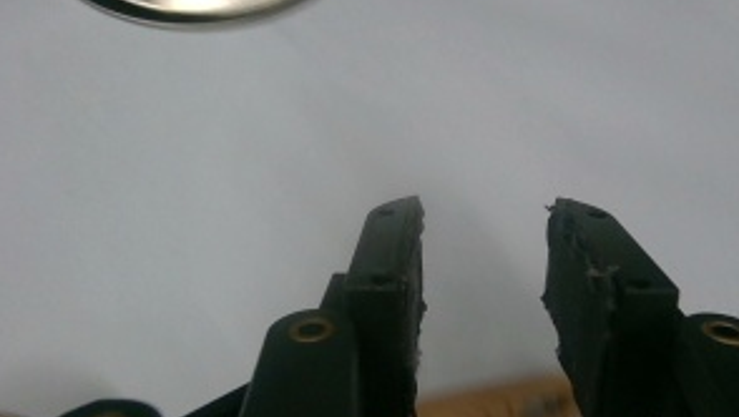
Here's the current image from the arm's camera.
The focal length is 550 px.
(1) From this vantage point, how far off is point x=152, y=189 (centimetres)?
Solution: 21.3 centimeters
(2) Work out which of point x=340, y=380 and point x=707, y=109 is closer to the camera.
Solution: Point x=340, y=380
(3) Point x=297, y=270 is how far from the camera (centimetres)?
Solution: 19.8 centimeters
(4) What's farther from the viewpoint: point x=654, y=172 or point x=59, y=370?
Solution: Point x=654, y=172
